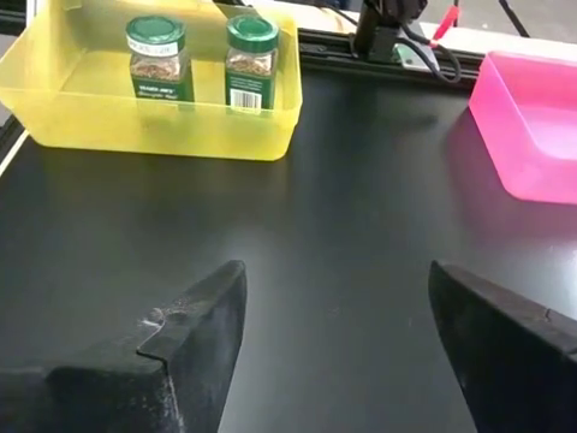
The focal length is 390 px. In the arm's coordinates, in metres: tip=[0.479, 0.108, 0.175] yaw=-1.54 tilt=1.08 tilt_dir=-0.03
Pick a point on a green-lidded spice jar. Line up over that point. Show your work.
Green-lidded spice jar: at (253, 31)
Going straight down, the gripper lands at: (294, 432)
Gap right in the image ≈ -0.052 m
Gap up in the image ≈ 0.271 m
Image right, in the arm's axes = (cos(yaw), sin(yaw)) = (cos(-1.54), sin(-1.54)) = (0.031, -1.000)
Image up, in the arm's axes = (-sin(yaw), cos(yaw)) = (1.000, 0.031)
Move = gap right × image right + gap up × image up = -0.052 × (0.031, -1.000) + 0.271 × (1.000, 0.031) = (0.269, 0.060) m
Target = tip + move = (0.479, 0.108) + (0.269, 0.060) = (0.748, 0.168) m
Distance to move = √(0.269² + 0.060²) = 0.276 m
Already lined up (within 0.02 m)? 0.276 ≥ 0.02, so no
